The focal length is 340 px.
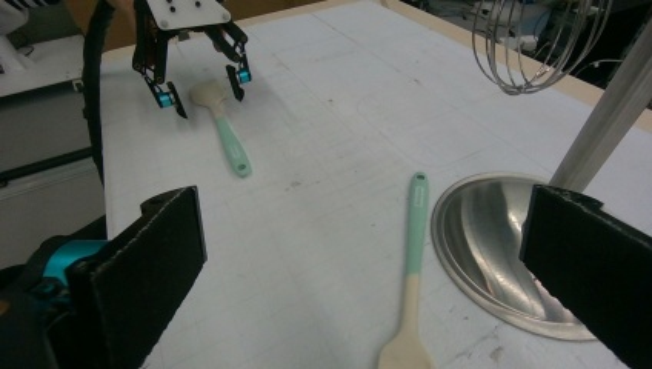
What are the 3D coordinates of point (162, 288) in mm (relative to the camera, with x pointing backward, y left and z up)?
(-73, 36, -23)

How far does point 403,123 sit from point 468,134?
0.224 ft

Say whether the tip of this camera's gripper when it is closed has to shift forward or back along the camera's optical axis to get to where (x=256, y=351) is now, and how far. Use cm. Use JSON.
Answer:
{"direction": "forward", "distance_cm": 9.6}

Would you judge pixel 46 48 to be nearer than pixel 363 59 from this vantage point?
No

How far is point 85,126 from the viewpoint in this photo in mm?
1520

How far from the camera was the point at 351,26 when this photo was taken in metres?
0.57

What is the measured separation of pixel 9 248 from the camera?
107.7cm

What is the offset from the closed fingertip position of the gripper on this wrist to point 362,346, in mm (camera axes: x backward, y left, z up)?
(-95, -13, -95)

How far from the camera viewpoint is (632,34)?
53.95 inches

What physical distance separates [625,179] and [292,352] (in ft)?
1.04

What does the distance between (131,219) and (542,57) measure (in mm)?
1777

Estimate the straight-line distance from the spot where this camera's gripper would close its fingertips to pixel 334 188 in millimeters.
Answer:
193

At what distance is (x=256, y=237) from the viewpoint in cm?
27.1

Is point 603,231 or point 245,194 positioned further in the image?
point 245,194

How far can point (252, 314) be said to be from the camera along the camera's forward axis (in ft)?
0.74

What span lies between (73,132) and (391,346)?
70.10 inches

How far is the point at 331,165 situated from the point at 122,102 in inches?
12.10

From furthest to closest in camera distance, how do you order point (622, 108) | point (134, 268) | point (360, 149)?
point (360, 149)
point (622, 108)
point (134, 268)

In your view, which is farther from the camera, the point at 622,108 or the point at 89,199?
the point at 89,199

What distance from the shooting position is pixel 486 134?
1.148 feet

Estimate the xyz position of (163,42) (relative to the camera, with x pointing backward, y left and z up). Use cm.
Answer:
(-33.1, 16.2, 14.1)

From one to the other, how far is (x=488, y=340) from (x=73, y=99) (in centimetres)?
213.4

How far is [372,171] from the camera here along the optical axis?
0.32 metres

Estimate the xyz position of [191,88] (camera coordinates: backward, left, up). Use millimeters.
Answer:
(-443, 179, 127)

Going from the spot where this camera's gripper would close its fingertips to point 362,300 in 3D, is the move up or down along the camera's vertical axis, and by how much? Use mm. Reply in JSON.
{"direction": "down", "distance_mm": 73}

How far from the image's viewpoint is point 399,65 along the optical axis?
0.47 m

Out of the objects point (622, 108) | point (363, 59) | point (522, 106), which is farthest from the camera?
point (363, 59)
